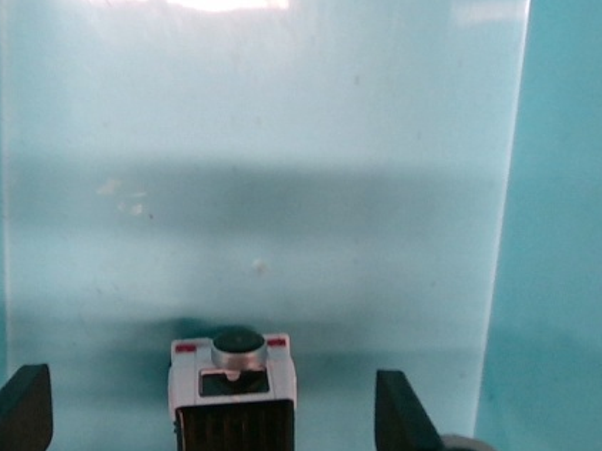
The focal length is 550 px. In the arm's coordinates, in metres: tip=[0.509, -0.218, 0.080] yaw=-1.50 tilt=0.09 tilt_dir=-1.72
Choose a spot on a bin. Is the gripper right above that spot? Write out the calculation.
Bin: at (354, 97)
Going straight down, the gripper lands at: (212, 291)
Offset right in the picture ≈ 0.062 m
Offset up in the picture ≈ 0.085 m
Picture right, in the arm's axes = (cos(yaw), sin(yaw)) = (cos(-1.50), sin(-1.50)) = (0.071, -0.997)
Picture up, in the arm's axes = (-sin(yaw), cos(yaw)) = (0.997, 0.071)
Move = offset right × picture right + offset up × picture up = 0.062 × (0.071, -0.997) + 0.085 × (0.997, 0.071) = (0.089, -0.056) m
Target = tip + move = (0.509, -0.218) + (0.089, -0.056) = (0.598, -0.274) m
Length of the move = √(0.089² + (-0.056)²) = 0.105 m
Lined up (within 0.02 m)? 0.105 ≥ 0.02, so no
